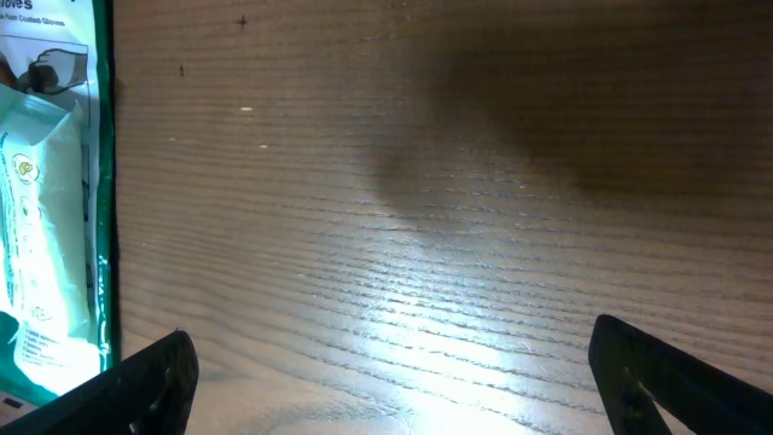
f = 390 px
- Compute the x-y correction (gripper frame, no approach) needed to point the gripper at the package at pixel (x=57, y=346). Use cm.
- Left 18.4 cm, down 8.6 cm
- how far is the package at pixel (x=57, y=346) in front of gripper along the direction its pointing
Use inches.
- 3.7 in
